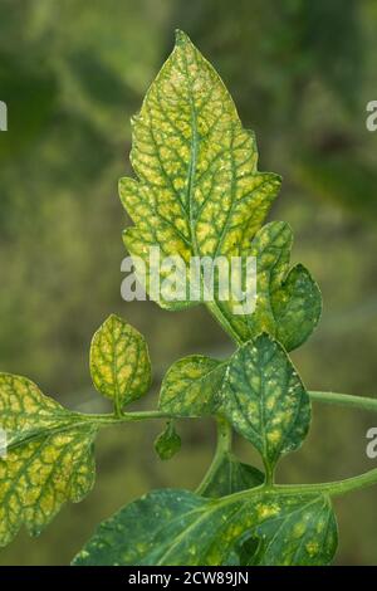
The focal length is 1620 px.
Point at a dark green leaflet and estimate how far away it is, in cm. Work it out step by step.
Pixel: (214, 530)
Opposite edges: (86, 545), (334, 524)
Apparent size = sqrt((334 - 86)**2 + (545 - 524)**2) = 249 px
True size ~ 6.1 cm
Depth = focal length * true size / apparent size = 1620 * 6.1 / 249 = 39.7 cm
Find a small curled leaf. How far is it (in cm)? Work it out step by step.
Pixel: (120, 362)
Opposite edges: (112, 314), (126, 404)
Apparent size = sqrt((126 - 112)**2 + (404 - 314)**2) = 91 px
True size ~ 2.4 cm
Depth = focal length * true size / apparent size = 1620 * 2.4 / 91 = 42.7 cm
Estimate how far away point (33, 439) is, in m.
0.420
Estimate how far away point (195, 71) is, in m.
0.409
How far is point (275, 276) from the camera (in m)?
0.422
